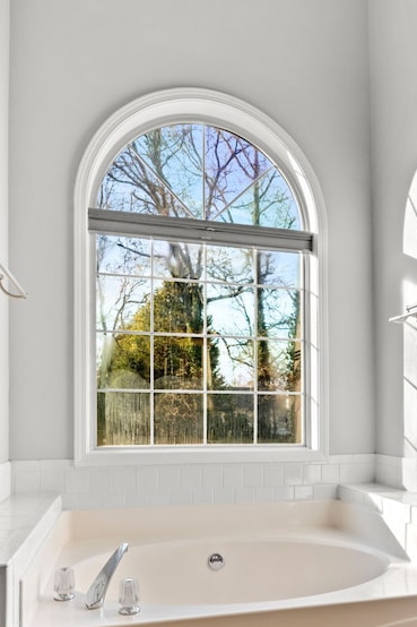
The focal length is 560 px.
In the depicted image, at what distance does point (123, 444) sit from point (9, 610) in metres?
1.32

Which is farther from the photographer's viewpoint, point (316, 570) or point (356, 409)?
point (356, 409)

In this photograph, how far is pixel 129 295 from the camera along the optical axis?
2.71m

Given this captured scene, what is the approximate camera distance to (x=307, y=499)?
2546 millimetres

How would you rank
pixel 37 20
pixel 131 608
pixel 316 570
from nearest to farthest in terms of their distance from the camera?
pixel 131 608 → pixel 316 570 → pixel 37 20

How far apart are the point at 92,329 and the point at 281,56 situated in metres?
1.62

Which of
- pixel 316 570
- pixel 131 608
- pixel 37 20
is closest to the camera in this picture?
pixel 131 608

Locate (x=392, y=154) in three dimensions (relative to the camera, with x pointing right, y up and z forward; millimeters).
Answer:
(874, 732, 2749)

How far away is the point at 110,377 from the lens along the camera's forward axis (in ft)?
8.52

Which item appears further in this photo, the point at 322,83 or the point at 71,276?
the point at 322,83

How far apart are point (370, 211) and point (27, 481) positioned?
2.08 metres

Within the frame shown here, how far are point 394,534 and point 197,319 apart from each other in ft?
4.38

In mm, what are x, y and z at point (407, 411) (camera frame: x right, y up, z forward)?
(904, -446, 2454)

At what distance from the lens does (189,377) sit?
8.83 ft

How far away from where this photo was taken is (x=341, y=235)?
285 cm

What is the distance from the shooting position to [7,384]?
234 centimetres

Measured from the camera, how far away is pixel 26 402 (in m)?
2.37

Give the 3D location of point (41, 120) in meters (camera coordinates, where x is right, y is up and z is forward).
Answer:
(-0.72, 0.81, 2.61)

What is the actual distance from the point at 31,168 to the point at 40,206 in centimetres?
17

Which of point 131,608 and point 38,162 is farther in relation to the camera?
point 38,162

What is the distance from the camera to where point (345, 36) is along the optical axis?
9.99 ft

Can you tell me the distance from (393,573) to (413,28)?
7.64 ft

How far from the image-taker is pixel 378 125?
2.91m
